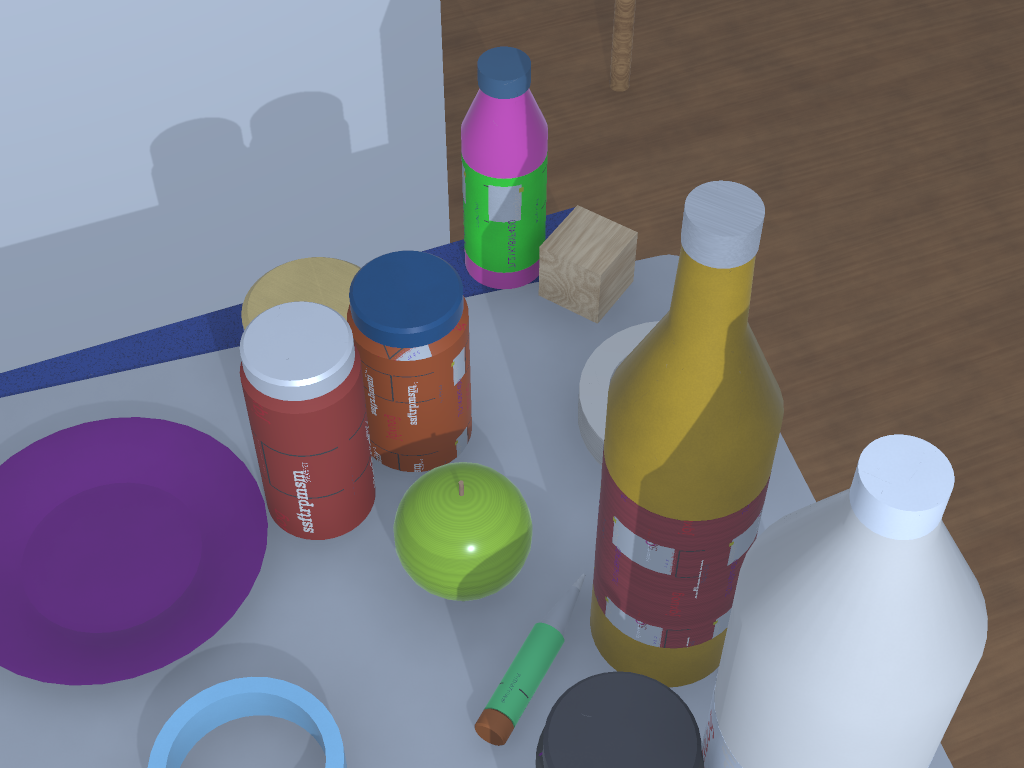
the point at (541,737) distance from lens: 64 centimeters.
depth reading for the jar seen at (308,419): 75 centimeters.
depth reading for the point at (574,254): 91 centimeters.
